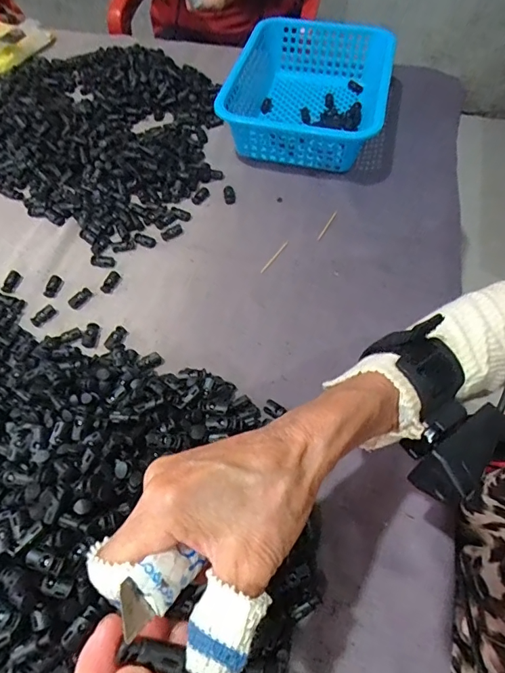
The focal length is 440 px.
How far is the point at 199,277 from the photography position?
0.525m

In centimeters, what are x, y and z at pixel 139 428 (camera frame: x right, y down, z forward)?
(-9.4, 7.6, 36.8)

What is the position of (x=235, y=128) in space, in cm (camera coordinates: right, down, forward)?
(-2.3, -28.4, 60.4)

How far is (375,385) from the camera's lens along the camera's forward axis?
244 millimetres

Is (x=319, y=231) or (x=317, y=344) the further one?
(x=319, y=231)

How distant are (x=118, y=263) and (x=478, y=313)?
0.406 metres

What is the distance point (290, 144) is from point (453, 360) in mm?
443

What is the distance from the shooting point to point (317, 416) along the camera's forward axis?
0.743 feet

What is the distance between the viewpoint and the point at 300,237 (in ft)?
1.850

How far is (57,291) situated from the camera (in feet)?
1.683

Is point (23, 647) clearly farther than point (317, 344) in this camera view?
No

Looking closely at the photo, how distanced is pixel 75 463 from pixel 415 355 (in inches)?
10.51

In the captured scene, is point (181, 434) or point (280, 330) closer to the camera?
point (181, 434)

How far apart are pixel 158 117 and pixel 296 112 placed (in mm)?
221

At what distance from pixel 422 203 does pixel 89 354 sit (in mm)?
475

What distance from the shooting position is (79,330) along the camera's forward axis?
478 mm

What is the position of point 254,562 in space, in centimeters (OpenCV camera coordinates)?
(0.1, 9.2, 18.1)

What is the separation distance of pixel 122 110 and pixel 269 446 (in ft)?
2.198

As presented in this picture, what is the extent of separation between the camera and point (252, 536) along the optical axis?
0.185m

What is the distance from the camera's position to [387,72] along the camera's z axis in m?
0.648

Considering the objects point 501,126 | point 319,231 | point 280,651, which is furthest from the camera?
point 501,126

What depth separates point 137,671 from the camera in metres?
0.169

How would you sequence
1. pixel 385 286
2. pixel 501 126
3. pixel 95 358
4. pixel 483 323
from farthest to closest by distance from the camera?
pixel 501 126
pixel 385 286
pixel 95 358
pixel 483 323
